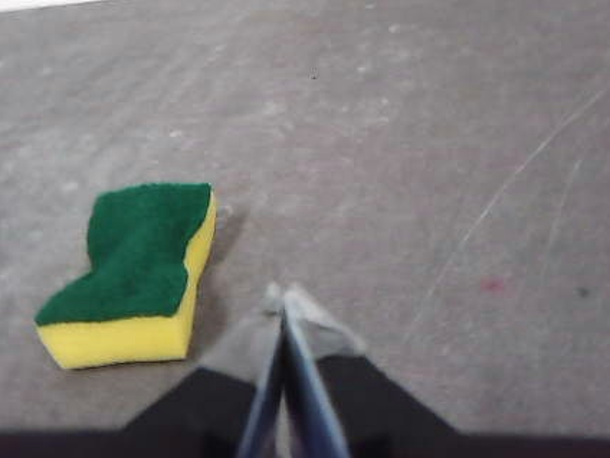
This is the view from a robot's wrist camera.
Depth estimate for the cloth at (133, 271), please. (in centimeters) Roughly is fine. It's about 30cm away.
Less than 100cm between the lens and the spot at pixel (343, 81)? yes
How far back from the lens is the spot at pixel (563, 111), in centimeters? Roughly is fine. Estimated at 41cm.
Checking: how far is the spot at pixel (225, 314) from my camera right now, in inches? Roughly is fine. About 12in from the camera.
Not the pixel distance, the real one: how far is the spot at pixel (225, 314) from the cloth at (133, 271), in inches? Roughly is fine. Close to 2in.
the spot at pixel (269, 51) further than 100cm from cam no
